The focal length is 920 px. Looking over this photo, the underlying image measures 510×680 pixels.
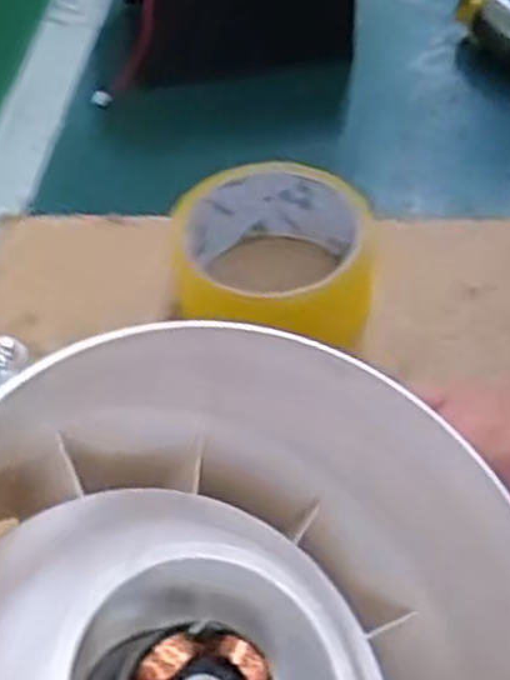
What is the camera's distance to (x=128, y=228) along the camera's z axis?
479 millimetres

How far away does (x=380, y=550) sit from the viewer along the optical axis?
211 mm

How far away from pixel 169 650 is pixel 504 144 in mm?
418

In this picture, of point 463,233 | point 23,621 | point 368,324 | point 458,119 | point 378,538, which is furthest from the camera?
point 458,119

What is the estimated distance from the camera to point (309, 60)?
1.890 ft

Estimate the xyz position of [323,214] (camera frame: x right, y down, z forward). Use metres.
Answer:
(0.033, -0.061, 0.442)

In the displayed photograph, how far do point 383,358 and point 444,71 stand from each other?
0.241 metres

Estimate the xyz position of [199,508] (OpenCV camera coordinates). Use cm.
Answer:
(-1.2, 3.5, 19.7)

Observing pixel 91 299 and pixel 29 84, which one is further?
pixel 29 84

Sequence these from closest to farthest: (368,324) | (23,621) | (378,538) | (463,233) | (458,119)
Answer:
(23,621)
(378,538)
(368,324)
(463,233)
(458,119)

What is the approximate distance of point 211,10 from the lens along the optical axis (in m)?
0.546

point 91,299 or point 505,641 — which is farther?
point 91,299

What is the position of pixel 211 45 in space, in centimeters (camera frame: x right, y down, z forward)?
(-2.7, -18.2, 56.5)

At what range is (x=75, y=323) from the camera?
0.440m

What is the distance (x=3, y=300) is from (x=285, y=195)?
14.5 cm

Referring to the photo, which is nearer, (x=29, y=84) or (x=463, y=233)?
(x=463, y=233)

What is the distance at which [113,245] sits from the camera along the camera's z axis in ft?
1.545

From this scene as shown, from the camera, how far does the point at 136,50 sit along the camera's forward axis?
559 mm

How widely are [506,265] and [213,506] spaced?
0.281 meters

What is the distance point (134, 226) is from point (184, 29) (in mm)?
150

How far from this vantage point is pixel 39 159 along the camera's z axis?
21.20 inches

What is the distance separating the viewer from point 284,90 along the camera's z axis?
570mm

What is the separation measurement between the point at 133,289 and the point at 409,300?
0.134 meters
